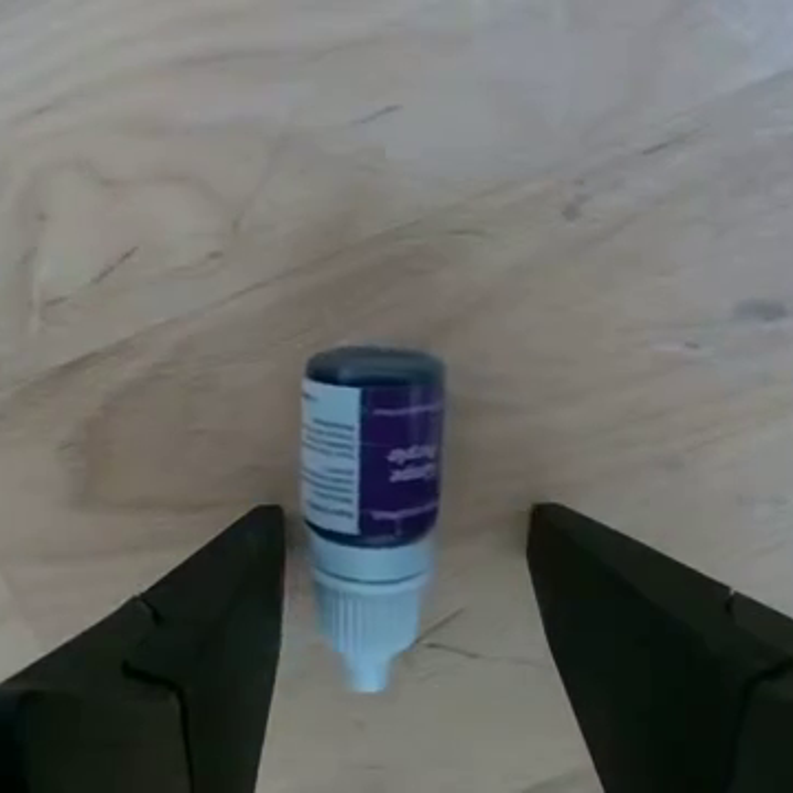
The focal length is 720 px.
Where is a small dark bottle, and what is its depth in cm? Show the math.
Location: (368, 496)
Edge pixels: (305, 517), (435, 521)
Apparent span = sqrt((435 - 305)**2 + (521 - 517)**2) = 130 px
Physical span ~ 1.9 cm
Depth = focal length * physical span / apparent span = 720 * 1.9 / 130 = 10.5 cm
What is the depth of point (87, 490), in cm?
11.5
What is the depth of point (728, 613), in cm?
7.0
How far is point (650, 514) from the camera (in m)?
0.113
